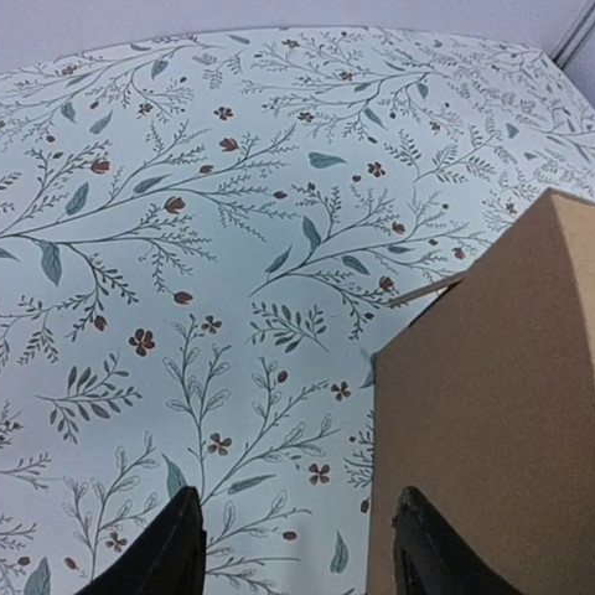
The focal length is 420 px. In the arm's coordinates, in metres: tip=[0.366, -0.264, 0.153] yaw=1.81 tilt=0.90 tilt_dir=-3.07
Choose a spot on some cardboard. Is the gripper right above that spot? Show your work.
Cardboard: pixel (537, 397)
Where the gripper would land: (245, 492)
Error right in the picture ≈ 0.074 m
Error up in the picture ≈ 0.027 m
Picture right, in the arm's axes = (cos(yaw), sin(yaw)) = (cos(1.81), sin(1.81)) = (-0.237, 0.972)
Picture up, in the arm's axes = (-sin(yaw), cos(yaw)) = (-0.972, -0.237)
Move = error right × picture right + error up × picture up = 0.074 × (-0.237, 0.972) + 0.027 × (-0.972, -0.237) = (-0.044, 0.066) m
Goal = tip + move = (0.366, -0.264) + (-0.044, 0.066) = (0.322, -0.198) m
Distance to move = √((-0.044)² + 0.066²) = 0.079 m
Lined up (within 0.02 m)? 0.079 ≥ 0.02, so no
